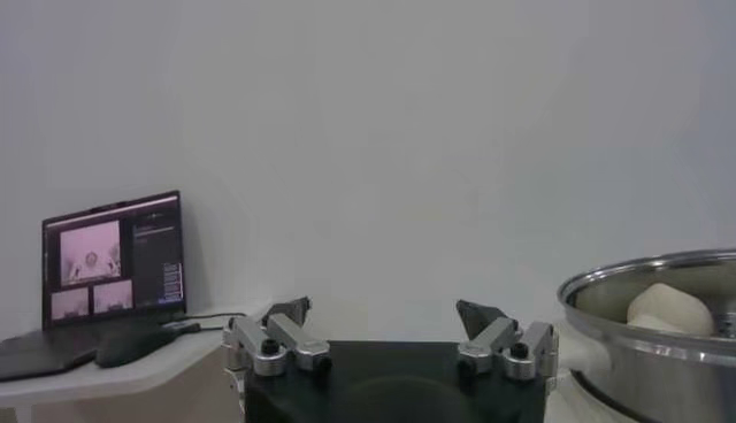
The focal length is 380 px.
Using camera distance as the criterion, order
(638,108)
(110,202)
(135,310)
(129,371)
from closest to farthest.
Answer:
(129,371) → (638,108) → (135,310) → (110,202)

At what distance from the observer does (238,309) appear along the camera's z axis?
73.8 centimetres

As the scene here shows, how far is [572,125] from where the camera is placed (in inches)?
25.59

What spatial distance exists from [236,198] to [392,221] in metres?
0.333

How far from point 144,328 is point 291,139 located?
42.0 centimetres

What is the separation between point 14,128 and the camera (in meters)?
0.917

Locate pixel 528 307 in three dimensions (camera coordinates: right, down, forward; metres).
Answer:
(0.280, 0.167, 0.666)

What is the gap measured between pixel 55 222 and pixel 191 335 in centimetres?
54.1

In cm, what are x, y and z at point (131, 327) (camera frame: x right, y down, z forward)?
(-37.0, 17.6, 58.2)

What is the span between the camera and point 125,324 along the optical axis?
675 millimetres

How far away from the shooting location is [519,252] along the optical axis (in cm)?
66.9

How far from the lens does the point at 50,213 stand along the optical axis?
89.4 centimetres

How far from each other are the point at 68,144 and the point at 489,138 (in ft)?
3.121

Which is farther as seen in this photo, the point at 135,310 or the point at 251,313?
the point at 135,310

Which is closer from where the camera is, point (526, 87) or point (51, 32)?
point (526, 87)

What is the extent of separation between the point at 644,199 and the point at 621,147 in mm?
94

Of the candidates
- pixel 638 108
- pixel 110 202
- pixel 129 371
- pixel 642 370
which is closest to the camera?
pixel 642 370

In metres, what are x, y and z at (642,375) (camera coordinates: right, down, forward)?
(0.196, 0.117, 0.269)

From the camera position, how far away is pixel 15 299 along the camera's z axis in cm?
90.8

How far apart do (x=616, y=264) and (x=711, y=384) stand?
0.777 ft

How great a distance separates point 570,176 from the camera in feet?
2.134

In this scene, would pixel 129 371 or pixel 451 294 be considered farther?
pixel 451 294

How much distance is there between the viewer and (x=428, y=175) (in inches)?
27.81
